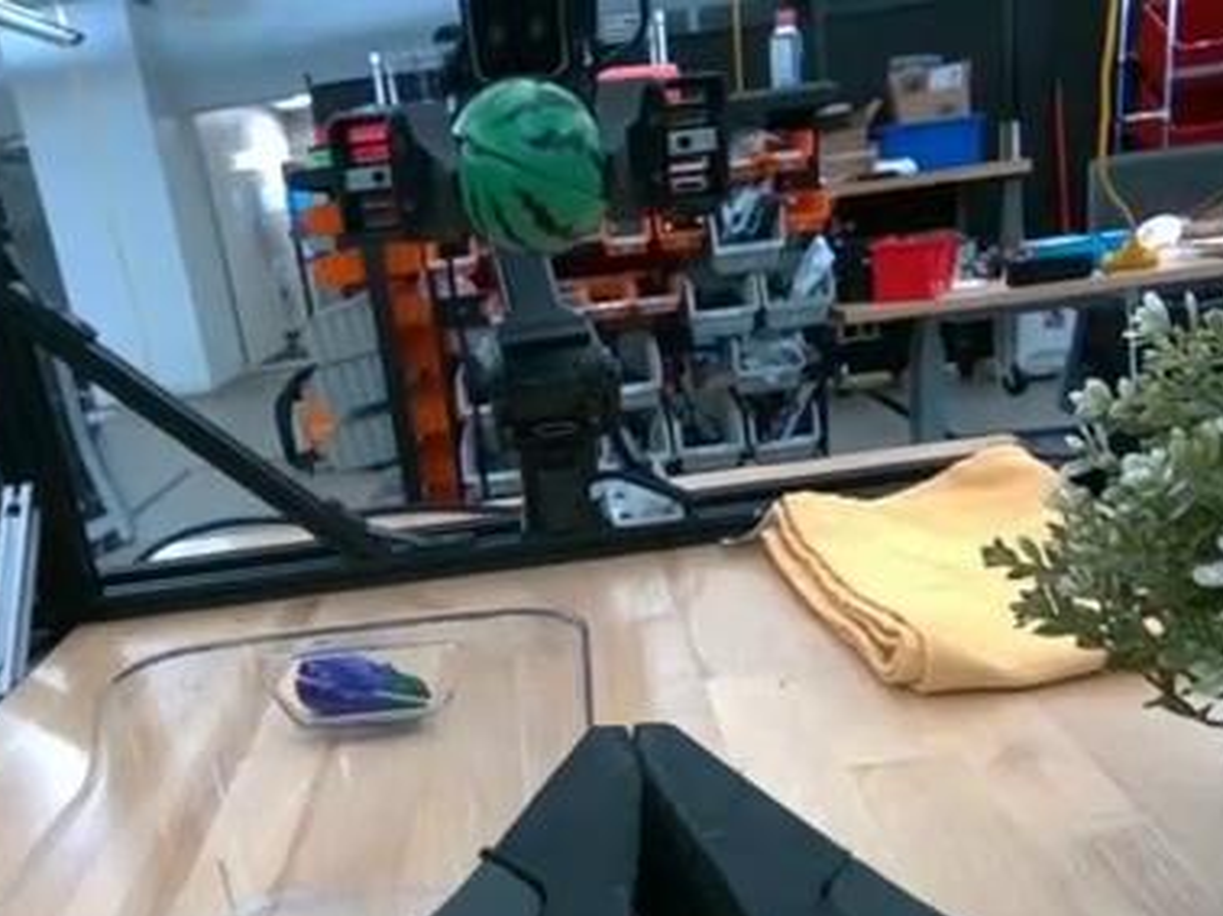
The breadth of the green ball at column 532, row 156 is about 52 millimeters.
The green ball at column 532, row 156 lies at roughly 374 millimeters from the camera.
